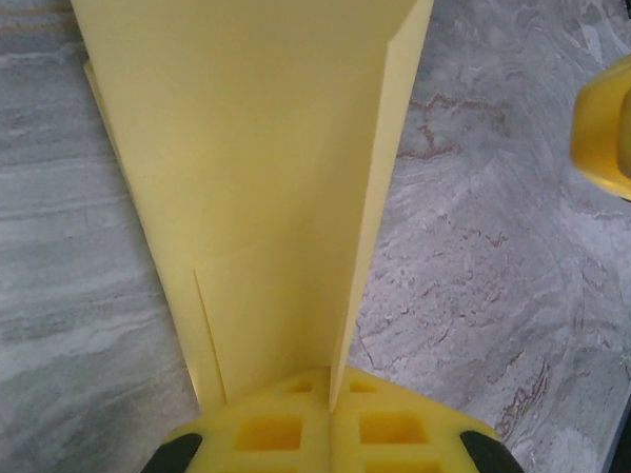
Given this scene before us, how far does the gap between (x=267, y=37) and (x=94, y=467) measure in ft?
0.26

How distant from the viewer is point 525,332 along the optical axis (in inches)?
6.57

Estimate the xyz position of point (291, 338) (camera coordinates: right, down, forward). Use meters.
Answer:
(-0.005, 0.021, 0.084)

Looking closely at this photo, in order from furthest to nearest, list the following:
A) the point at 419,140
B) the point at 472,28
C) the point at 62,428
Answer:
1. the point at 472,28
2. the point at 419,140
3. the point at 62,428

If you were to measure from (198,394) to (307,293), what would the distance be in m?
0.03

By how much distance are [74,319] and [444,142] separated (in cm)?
11.6

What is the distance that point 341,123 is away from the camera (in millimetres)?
84

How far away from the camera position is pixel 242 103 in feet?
0.24

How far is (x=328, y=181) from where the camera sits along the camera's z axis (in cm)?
8.4

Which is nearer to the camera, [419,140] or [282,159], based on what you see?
[282,159]

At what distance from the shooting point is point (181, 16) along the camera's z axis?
0.07m

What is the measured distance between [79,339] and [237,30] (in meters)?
0.06

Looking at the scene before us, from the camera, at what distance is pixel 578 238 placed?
20.9 centimetres

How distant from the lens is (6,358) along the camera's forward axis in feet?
0.20

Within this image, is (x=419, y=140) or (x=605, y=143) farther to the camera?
(x=419, y=140)

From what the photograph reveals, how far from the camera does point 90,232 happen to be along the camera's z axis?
69mm

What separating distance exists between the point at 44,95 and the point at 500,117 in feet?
0.50

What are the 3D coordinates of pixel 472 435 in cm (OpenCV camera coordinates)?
(2.4, 3.0, 6.2)

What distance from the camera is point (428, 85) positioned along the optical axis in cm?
13.1

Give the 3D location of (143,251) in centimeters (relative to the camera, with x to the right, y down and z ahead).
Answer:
(-3.1, 0.3, 7.5)

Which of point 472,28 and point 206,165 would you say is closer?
point 206,165

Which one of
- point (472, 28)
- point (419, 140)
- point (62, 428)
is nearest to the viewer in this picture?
point (62, 428)

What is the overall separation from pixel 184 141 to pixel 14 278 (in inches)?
1.32
